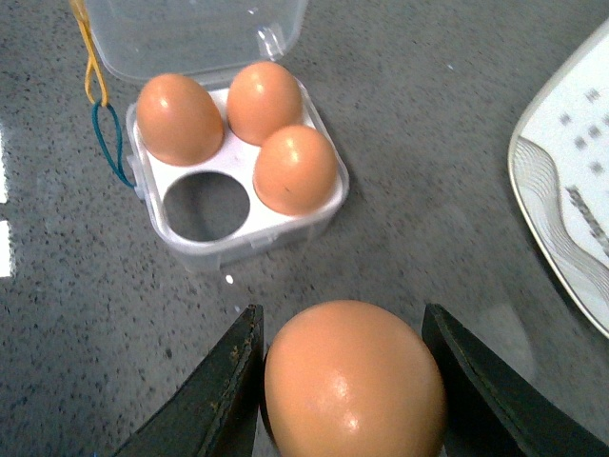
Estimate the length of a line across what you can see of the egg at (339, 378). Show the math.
Physical size ≈ 3.8 cm
Edges: (265, 378), (442, 378)
Apparent size = 442 - 265 = 177 px
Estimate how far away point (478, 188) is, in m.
0.257
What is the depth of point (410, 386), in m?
0.074
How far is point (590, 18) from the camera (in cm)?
36.6
